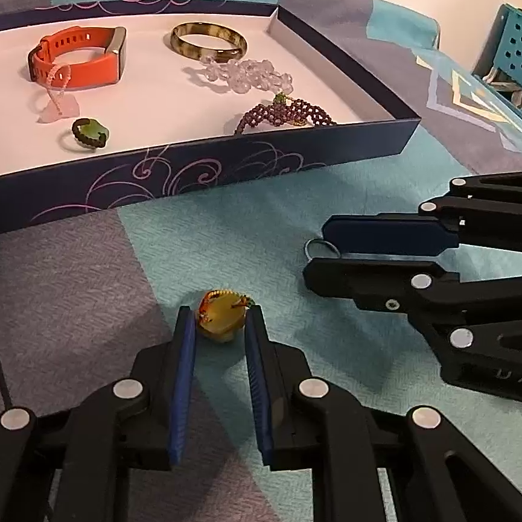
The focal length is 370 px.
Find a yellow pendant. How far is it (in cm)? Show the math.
Location: (221, 311)
Endpoints: (210, 338), (233, 290)
Span in pixels = √((233 - 210)² + (338 - 290)²) = 53 px
True span ≈ 1.8 cm
Depth = focal length · true span / span in pixels = 370 · 1.8 / 53 = 12.6 cm
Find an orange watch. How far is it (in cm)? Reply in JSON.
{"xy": [101, 71], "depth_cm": 19.8}
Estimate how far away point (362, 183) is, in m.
0.200
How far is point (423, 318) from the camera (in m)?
0.103
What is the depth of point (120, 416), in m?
0.069
